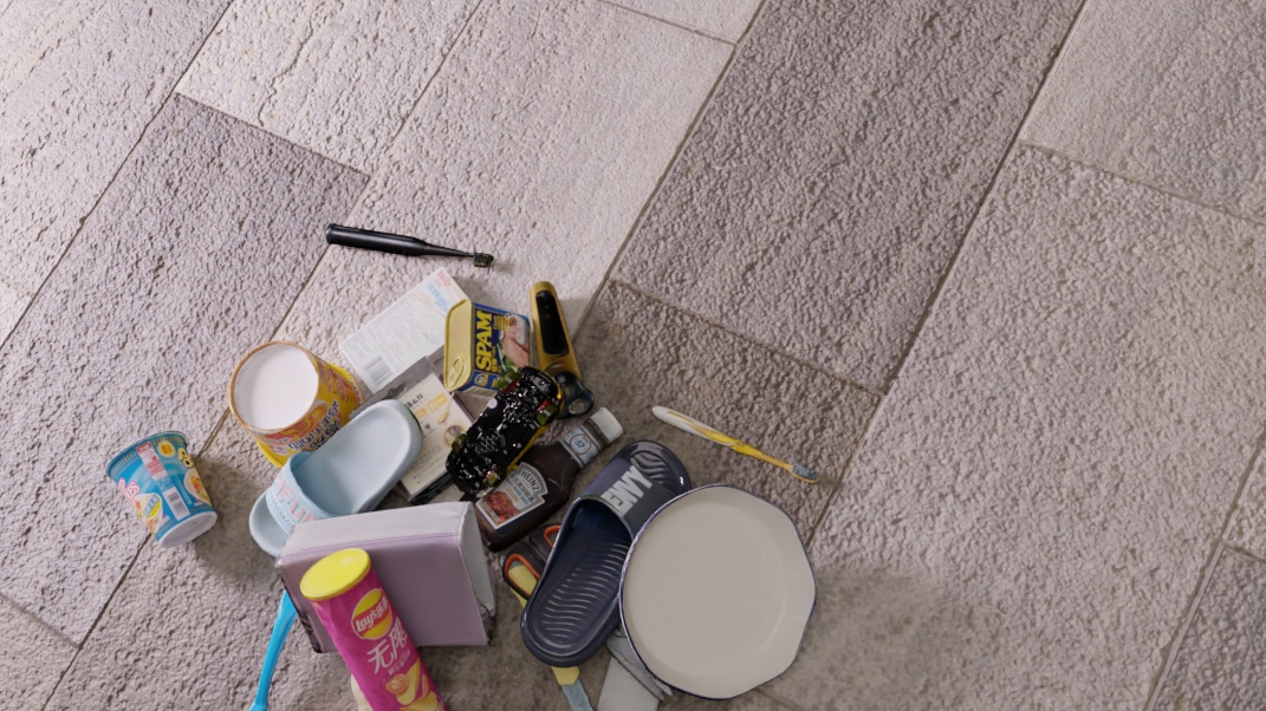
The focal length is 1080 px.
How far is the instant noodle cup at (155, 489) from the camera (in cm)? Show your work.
Opposite edges: (139, 440), (183, 544)
Physical size parallel to the image plane ≈ 12.9 cm
Size in pixels = √((183 - 139)² + (544 - 440)²) = 113 px
Depth = focal length · physical size / size in pixels = 1080 · 12.9 / 113 = 123.3 cm
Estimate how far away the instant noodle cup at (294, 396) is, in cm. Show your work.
Opposite edges: (256, 444), (348, 371)
Physical size parallel to the image plane ≈ 13.2 cm
Size in pixels = √((348 - 256)² + (444 - 371)²) = 117 px
Depth = focal length · physical size / size in pixels = 1080 · 13.2 / 117 = 121.8 cm
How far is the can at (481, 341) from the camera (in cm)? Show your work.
Opposite edges: (483, 304), (483, 394)
Physical size parallel to the image plane ≈ 10.0 cm
Size in pixels = 394 - 304 = 90 px
Depth = focal length · physical size / size in pixels = 1080 · 10.0 / 90 = 120.0 cm
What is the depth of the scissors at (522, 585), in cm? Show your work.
Opposite edges: (546, 524), (661, 700)
Physical size parallel to the image plane ≈ 21.6 cm
Size in pixels = √((661 - 546)² + (700 - 524)²) = 210 px
Depth = focal length · physical size / size in pixels = 1080 · 21.6 / 210 = 111.1 cm
